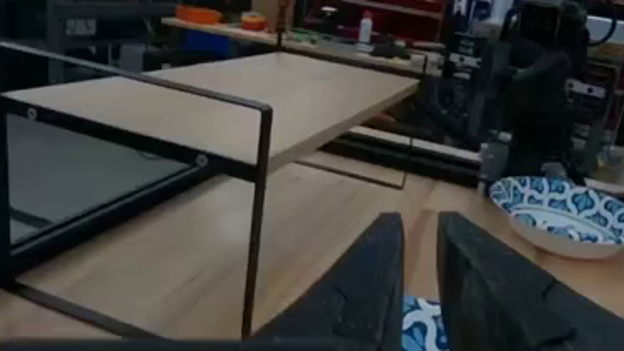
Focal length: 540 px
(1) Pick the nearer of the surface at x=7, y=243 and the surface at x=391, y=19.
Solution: The surface at x=7, y=243, by the look of it.
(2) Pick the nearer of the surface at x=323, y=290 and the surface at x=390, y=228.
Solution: The surface at x=323, y=290, by the look of it.
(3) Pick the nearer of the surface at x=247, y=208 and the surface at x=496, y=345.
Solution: The surface at x=496, y=345, by the look of it.
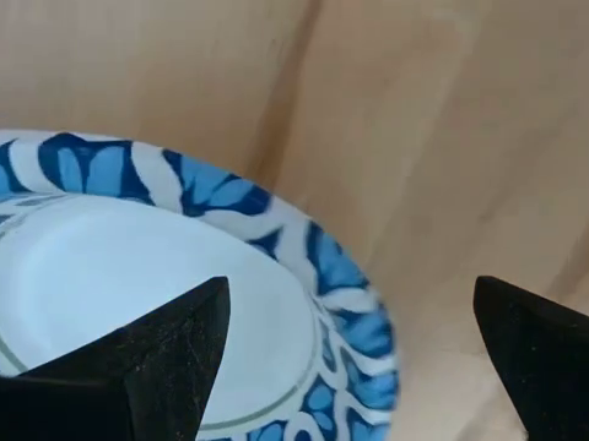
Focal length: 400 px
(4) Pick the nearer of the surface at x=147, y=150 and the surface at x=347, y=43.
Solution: The surface at x=147, y=150, by the look of it.
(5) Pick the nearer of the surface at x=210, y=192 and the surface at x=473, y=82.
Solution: The surface at x=210, y=192, by the look of it.
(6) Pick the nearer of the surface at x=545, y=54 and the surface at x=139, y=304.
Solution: The surface at x=545, y=54, by the look of it.
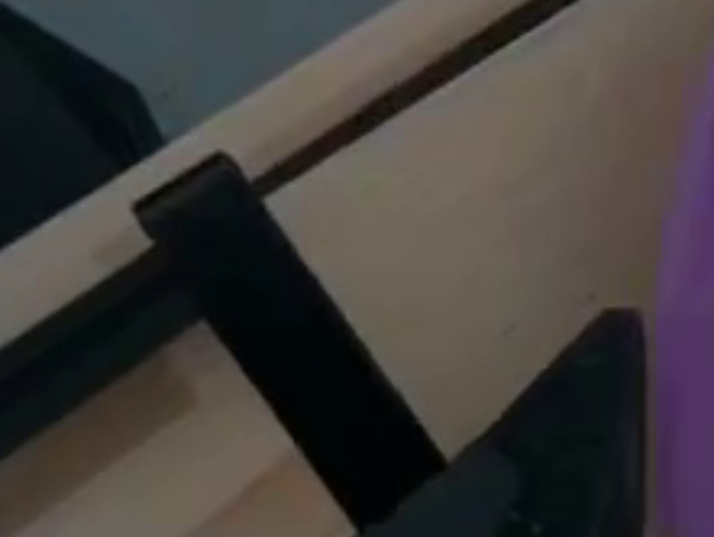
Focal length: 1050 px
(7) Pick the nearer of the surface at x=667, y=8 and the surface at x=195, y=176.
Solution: The surface at x=195, y=176, by the look of it.
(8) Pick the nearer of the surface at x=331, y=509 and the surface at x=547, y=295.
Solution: The surface at x=547, y=295, by the look of it.
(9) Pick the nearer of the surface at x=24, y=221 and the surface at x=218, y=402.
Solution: The surface at x=218, y=402, by the look of it.
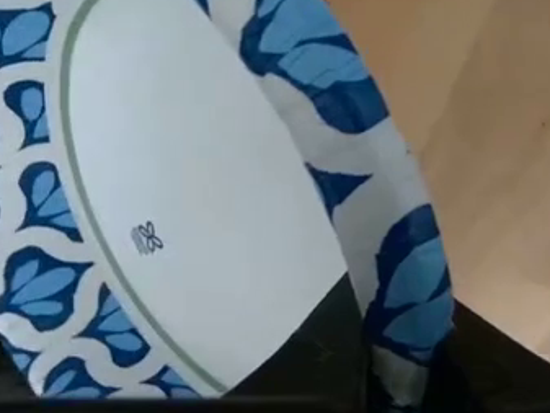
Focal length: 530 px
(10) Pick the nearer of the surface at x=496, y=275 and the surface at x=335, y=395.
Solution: The surface at x=335, y=395, by the look of it.
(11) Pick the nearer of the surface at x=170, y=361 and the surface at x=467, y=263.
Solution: The surface at x=170, y=361, by the look of it.
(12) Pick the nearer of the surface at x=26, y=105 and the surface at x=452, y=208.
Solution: The surface at x=26, y=105, by the look of it.
